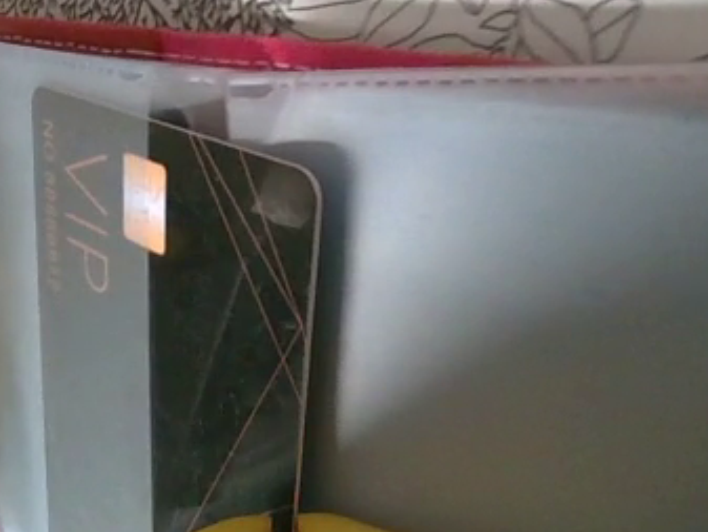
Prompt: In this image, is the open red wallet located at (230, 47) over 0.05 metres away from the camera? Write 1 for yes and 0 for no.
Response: 1

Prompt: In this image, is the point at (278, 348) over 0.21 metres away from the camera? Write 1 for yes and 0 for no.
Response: 0

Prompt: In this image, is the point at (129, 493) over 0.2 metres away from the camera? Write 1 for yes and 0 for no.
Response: 0

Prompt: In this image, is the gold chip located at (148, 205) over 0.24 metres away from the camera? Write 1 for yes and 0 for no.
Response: 0

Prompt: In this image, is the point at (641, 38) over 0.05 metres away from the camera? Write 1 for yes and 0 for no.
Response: 1

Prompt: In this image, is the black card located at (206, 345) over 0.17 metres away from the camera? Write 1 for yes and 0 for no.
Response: 0

